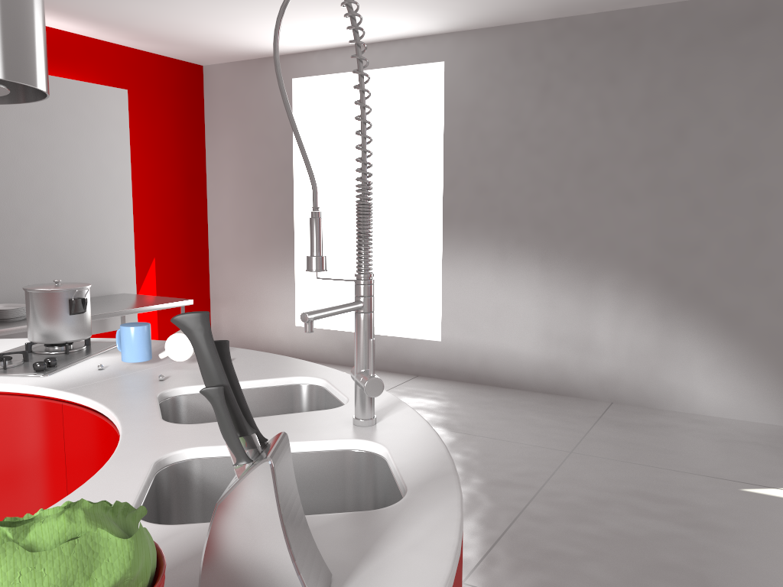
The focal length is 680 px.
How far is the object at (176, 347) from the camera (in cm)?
191.0
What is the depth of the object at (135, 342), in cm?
189.0
